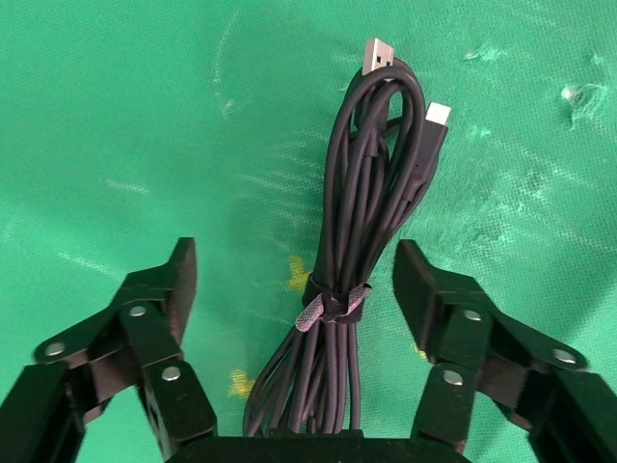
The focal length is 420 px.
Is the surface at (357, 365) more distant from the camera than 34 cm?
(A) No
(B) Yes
(A)
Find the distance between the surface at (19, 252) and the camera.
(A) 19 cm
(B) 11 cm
(A)
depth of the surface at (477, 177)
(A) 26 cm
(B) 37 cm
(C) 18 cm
(C)
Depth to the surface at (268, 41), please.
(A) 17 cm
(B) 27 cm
(A)
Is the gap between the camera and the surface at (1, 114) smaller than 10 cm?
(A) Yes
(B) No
(B)
